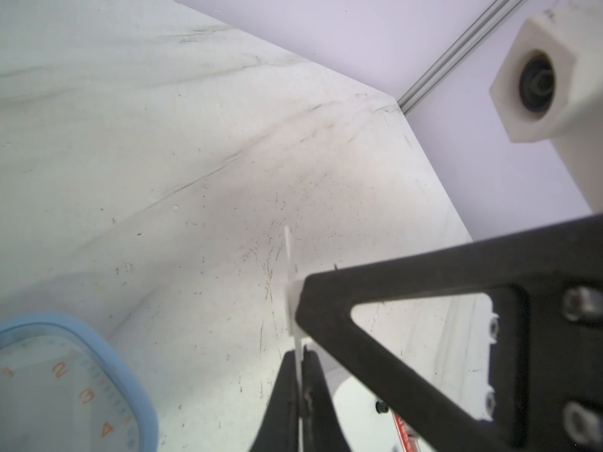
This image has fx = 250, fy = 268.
Can you tell me whether the spot at pixel (568, 51) or the spot at pixel (170, 49) is closer to the camera? the spot at pixel (568, 51)
Estimate the distance from the camera to the spot at pixel (446, 217). 48.8 cm
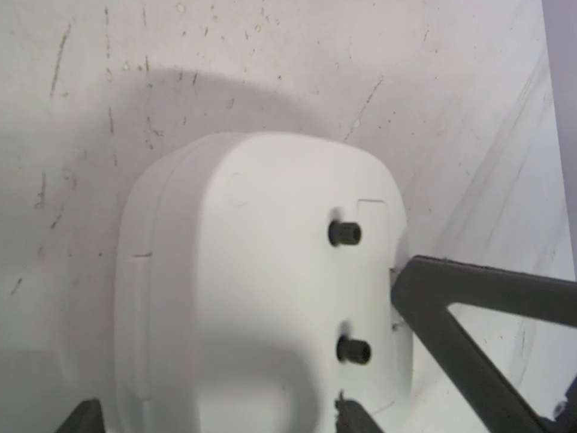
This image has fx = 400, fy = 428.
Can you tell me whether the spot at pixel (57, 219) or the spot at pixel (350, 324) is closer to the camera? the spot at pixel (57, 219)
Estimate the distance from the camera to the spot at pixel (544, 71). 44.1 cm
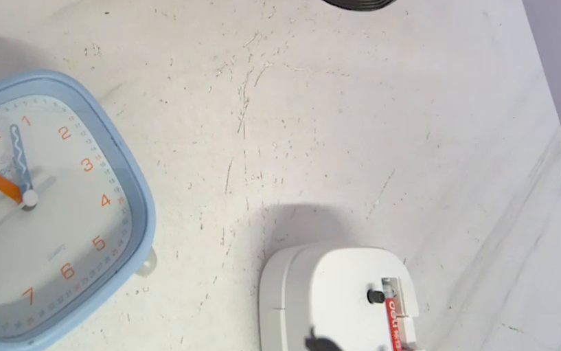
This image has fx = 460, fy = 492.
Can you tell me whether the spot at pixel (558, 161) or the spot at pixel (449, 25) is closer to the camera? the spot at pixel (449, 25)
Estimate the distance from the camera to the spot at pixel (185, 251). 25.2 cm
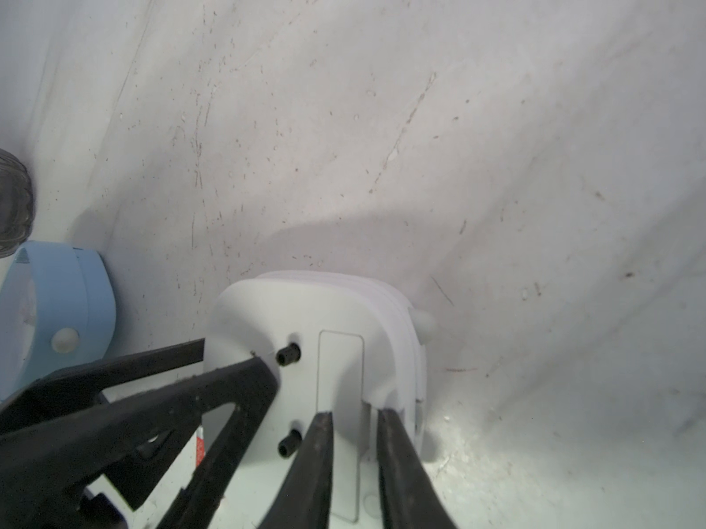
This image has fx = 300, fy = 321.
Can you tell me whether the spot at pixel (129, 413) or the spot at pixel (36, 346) is closer to the camera? the spot at pixel (129, 413)
Estimate the distance from the camera to the spot at pixel (541, 494). 11.1 cm
